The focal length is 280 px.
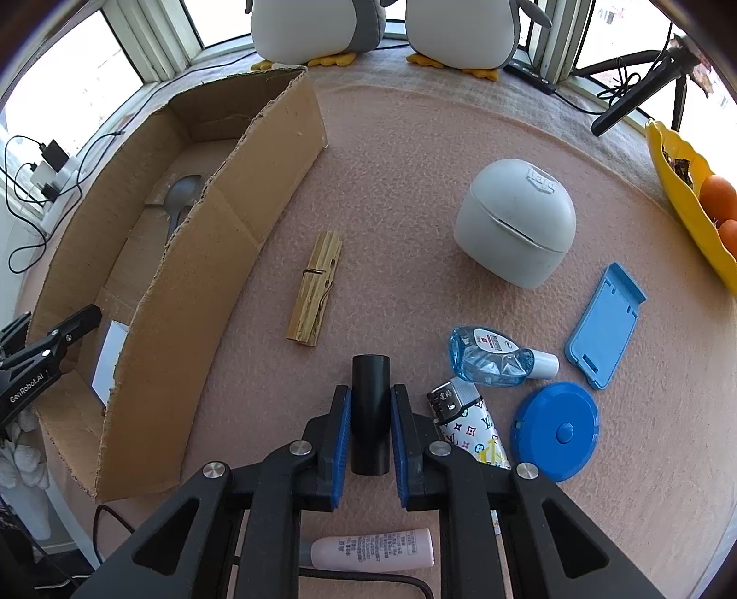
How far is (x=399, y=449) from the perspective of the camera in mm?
82

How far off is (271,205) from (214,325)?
0.07 m

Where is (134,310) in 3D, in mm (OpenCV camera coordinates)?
(-166, -7, 150)

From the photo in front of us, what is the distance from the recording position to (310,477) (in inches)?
2.77

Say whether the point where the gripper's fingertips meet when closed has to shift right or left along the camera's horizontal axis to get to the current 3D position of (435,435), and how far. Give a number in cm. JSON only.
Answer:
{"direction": "right", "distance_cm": 2.1}

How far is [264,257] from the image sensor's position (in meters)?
0.15

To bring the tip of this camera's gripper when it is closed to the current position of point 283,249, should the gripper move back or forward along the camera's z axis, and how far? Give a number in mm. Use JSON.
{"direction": "forward", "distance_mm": 25}

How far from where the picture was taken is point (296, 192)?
0.17 m

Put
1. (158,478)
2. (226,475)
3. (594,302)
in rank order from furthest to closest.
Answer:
(594,302) > (158,478) > (226,475)

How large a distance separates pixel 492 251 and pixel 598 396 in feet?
0.35

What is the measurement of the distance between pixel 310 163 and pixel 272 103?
6.2 centimetres

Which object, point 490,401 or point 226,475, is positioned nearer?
point 226,475

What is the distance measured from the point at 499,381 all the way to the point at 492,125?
20.3 centimetres

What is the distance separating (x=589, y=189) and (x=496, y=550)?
0.24 meters

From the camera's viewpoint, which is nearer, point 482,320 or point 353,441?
point 353,441

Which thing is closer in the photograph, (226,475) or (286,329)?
(226,475)

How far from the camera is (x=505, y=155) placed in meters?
0.17

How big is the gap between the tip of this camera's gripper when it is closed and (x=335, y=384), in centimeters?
1.9

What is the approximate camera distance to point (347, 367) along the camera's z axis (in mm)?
133

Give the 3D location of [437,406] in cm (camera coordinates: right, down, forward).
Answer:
(2.9, 3.7, 11.7)

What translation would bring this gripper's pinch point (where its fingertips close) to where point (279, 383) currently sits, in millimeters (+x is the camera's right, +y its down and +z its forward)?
(-46, -6, 4)

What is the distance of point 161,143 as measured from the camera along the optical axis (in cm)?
17.0

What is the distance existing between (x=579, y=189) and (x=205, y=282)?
0.25 metres

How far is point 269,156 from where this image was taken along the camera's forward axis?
12.0 cm

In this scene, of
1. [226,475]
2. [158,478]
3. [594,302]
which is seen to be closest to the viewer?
[226,475]

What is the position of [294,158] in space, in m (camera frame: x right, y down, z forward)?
(-0.044, -0.095, 0.144)

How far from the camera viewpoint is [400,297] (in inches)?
5.55
